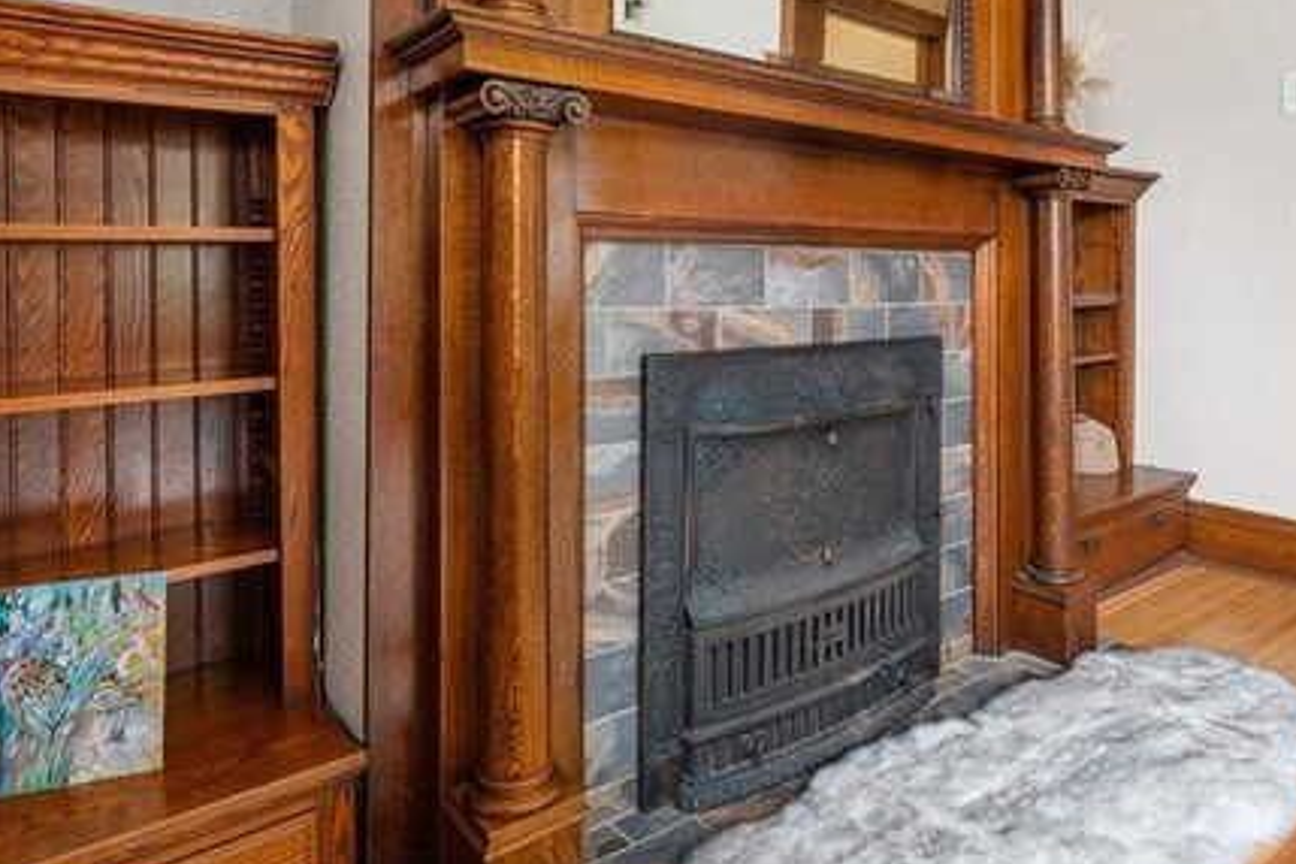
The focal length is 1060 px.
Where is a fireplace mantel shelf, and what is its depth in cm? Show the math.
Position in the image: (720, 89)
Endpoints: (394, 40), (1119, 149)
Apparent span = √((1119 − 394)² + (149 − 40)²) = 733 px
Physical span ≈ 107.1 cm
Distance = focal length × physical span / apparent span = 1060 × 107.1 / 733 = 154.9 cm
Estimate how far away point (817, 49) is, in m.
1.926
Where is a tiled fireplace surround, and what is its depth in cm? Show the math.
Position in the image: (708, 321)
Endpoints: (593, 817), (853, 249)
Apparent span = √((853 − 593)² + (817 − 249)²) = 625 px
Physical span ≈ 101.4 cm
Distance = focal length × physical span / apparent span = 1060 × 101.4 / 625 = 172.0 cm
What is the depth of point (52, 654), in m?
1.385
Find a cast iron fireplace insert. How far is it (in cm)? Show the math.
Position in the image: (786, 560)
Endpoints: (726, 802), (829, 348)
Apparent span = √((829 − 726)² + (802 − 348)²) = 466 px
Physical span ≈ 79.1 cm
Distance = focal length × physical span / apparent span = 1060 × 79.1 / 466 = 179.9 cm
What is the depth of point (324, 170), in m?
1.630
